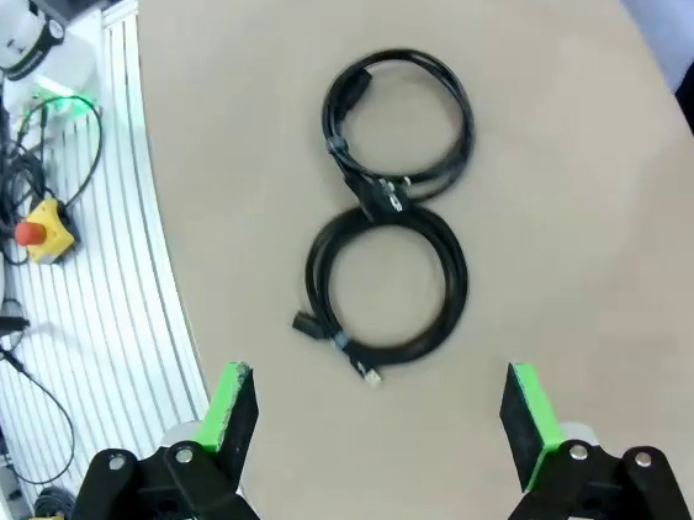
the spot at (32, 409) camera distance: 618 mm
deeper of the spot at (570, 376) and the spot at (271, 1): the spot at (271, 1)
camera depth of the spot at (483, 100): 422 mm
